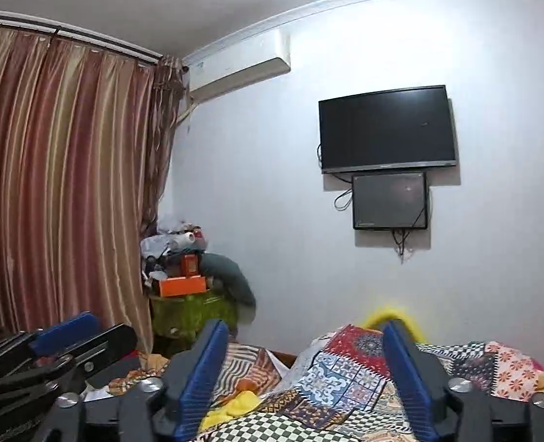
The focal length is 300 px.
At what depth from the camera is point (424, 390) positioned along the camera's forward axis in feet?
0.244

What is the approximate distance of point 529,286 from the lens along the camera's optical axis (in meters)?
1.078

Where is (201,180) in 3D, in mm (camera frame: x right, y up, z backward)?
(-534, 311, -2239)

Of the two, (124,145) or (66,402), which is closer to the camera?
(66,402)

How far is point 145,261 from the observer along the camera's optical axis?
1916 millimetres

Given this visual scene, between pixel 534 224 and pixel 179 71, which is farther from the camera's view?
pixel 179 71

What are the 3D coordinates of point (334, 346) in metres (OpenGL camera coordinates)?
(0.184, -0.373, -0.836)

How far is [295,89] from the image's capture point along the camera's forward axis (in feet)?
5.959

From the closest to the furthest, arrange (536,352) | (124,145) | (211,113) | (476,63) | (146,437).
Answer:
(146,437) → (536,352) → (476,63) → (124,145) → (211,113)

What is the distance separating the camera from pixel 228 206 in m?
2.089

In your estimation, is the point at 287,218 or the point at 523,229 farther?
the point at 287,218

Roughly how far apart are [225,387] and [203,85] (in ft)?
6.587

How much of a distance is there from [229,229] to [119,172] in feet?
2.983

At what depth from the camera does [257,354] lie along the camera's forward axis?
1.188m

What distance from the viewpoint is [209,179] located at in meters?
2.200

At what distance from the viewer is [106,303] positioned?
170.6 cm

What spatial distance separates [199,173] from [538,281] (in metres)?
2.321

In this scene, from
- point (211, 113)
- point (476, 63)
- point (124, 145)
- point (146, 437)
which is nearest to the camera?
point (146, 437)

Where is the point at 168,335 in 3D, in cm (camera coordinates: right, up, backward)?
(-68.0, -71.7, -177.0)

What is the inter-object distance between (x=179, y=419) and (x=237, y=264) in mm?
1848

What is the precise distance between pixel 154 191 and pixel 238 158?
747 millimetres

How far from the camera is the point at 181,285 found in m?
1.669

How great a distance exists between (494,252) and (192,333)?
5.642ft
